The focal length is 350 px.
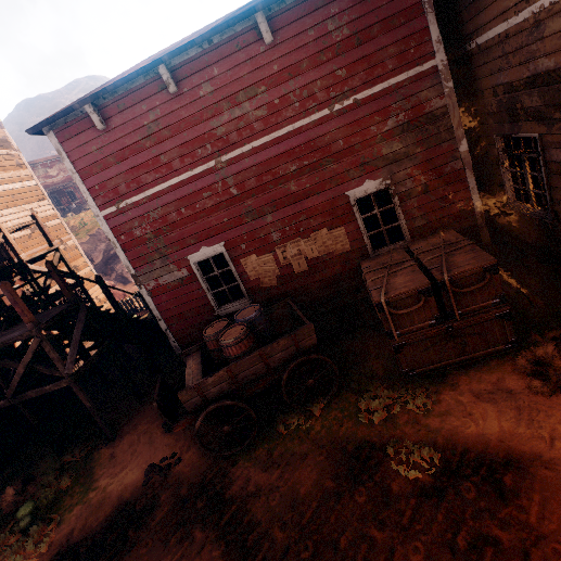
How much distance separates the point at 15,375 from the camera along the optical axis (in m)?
8.21

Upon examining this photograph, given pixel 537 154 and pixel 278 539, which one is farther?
pixel 537 154

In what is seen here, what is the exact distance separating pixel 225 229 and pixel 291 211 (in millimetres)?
1589

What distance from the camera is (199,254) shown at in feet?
27.0

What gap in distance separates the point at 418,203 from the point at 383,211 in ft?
3.12

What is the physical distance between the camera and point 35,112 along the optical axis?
7514cm

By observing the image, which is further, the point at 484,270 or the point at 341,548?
the point at 484,270

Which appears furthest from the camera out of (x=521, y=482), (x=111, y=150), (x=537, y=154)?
(x=111, y=150)

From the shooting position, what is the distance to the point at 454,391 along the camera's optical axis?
593cm

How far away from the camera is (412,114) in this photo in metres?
6.71

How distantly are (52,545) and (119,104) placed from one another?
8563 millimetres

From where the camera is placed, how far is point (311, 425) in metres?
6.56

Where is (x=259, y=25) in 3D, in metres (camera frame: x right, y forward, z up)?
(-0.38, 6.25, 4.76)

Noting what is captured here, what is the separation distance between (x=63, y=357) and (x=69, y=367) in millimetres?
2163

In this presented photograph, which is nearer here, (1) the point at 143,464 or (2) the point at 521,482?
(2) the point at 521,482

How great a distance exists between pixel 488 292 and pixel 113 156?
7957mm

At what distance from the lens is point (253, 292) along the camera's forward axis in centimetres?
852

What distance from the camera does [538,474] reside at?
4.34 metres

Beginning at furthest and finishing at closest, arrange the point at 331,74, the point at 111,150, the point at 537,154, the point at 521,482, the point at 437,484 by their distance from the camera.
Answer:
the point at 111,150, the point at 331,74, the point at 537,154, the point at 437,484, the point at 521,482

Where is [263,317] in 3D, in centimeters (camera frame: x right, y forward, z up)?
(-36, 725, -74)

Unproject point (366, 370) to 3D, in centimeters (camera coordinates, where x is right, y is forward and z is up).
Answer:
(177, 723, -183)

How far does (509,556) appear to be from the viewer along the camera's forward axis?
3806 millimetres

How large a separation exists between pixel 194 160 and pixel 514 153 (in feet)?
20.4
